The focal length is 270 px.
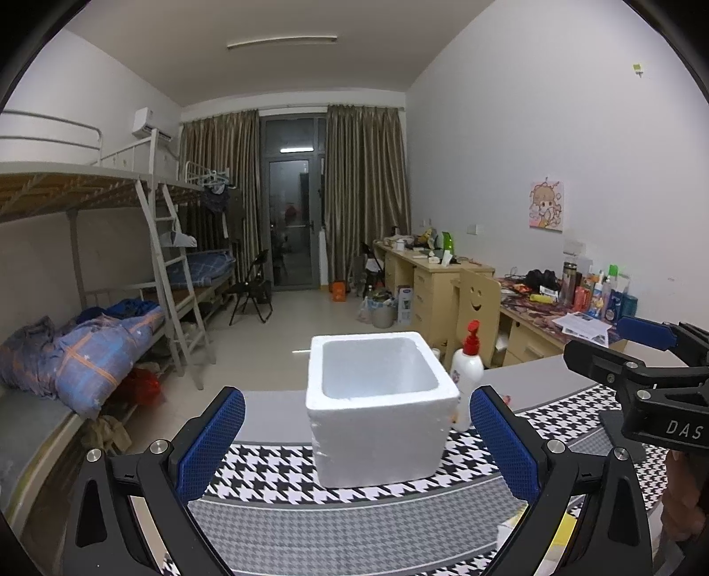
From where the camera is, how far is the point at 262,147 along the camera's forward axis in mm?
3248

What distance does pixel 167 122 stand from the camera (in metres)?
2.382

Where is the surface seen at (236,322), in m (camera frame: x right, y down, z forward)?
(-1.320, 0.157, 2.816)

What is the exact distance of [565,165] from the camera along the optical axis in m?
1.044

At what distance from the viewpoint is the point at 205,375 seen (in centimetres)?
182.8

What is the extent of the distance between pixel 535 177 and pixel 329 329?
7.308ft

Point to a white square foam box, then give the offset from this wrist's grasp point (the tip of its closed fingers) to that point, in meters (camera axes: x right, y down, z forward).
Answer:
(375, 403), offset (0.021, 0.066, 0.146)

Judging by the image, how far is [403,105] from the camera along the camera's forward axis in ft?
10.514

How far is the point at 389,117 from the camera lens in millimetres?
3237

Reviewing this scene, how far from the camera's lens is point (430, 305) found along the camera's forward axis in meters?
1.944

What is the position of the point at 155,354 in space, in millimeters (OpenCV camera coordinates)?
(-1730, 397, 1861)

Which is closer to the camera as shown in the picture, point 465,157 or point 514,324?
point 514,324

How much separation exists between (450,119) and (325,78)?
6.231 ft

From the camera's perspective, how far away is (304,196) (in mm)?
3638

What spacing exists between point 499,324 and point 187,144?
4.347 meters

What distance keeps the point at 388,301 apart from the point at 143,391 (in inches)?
87.68

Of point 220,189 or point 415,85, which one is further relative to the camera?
point 415,85

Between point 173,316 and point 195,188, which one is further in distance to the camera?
point 195,188
